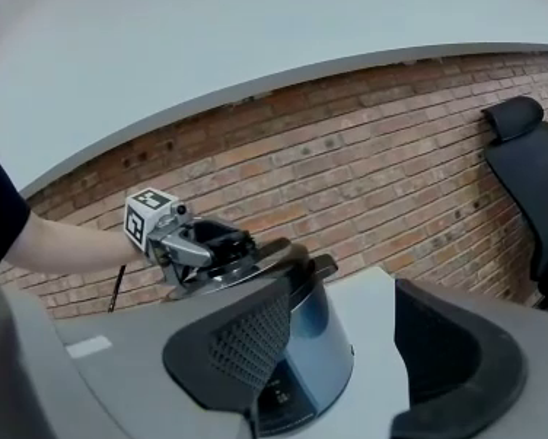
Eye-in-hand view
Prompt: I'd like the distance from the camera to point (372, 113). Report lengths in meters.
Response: 0.664 meters

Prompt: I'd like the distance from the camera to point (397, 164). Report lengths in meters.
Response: 0.667 meters

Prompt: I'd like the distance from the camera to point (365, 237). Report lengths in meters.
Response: 0.700 meters

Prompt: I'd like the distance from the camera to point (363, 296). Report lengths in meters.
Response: 0.555 meters

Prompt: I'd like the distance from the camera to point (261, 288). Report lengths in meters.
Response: 0.109 meters

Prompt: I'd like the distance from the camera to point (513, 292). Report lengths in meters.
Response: 0.636 meters

